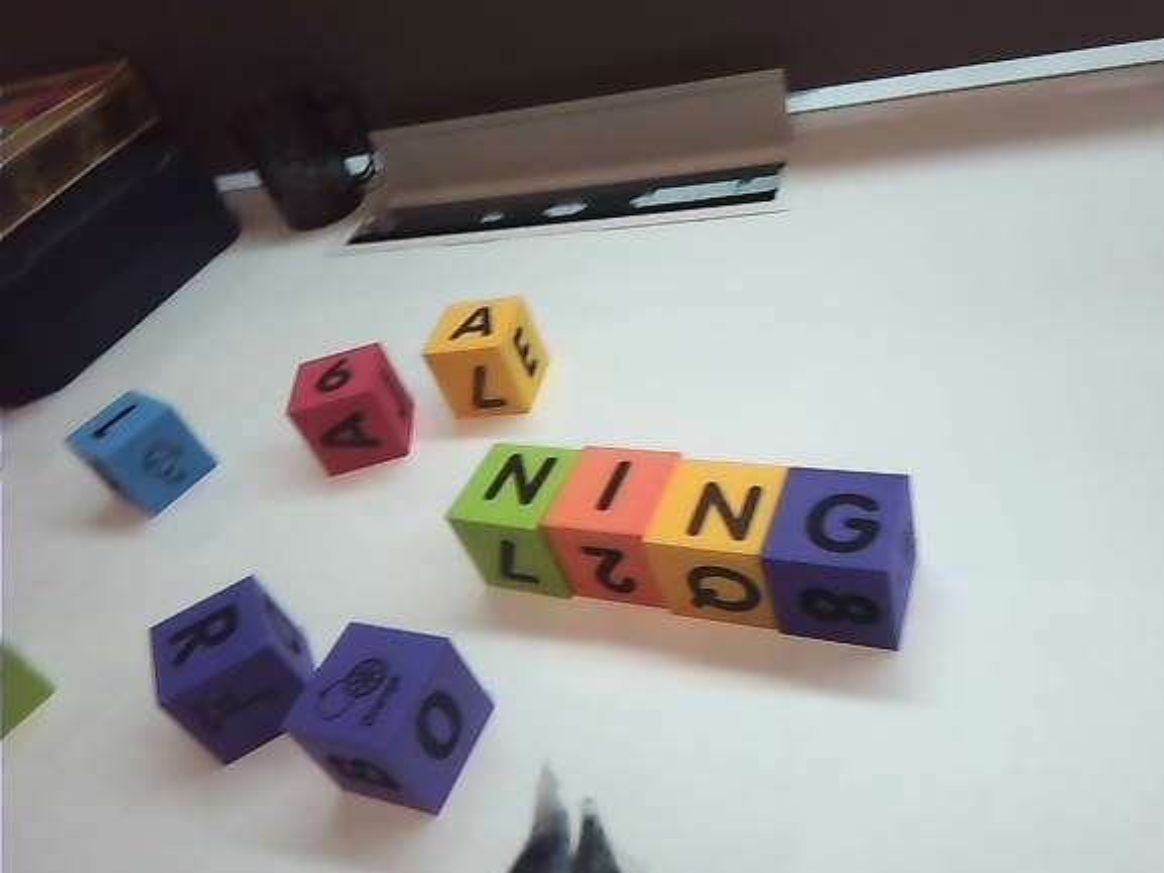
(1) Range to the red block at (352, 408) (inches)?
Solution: Depth: 20.8 in.
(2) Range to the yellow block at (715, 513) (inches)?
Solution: Depth: 15.3 in.
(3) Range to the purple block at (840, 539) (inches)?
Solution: Depth: 14.2 in.
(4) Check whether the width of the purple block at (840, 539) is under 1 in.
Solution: No.
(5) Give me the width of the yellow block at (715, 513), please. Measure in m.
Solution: I'd estimate 0.050 m.
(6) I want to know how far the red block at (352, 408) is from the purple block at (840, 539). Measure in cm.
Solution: Roughly 30.6 cm.
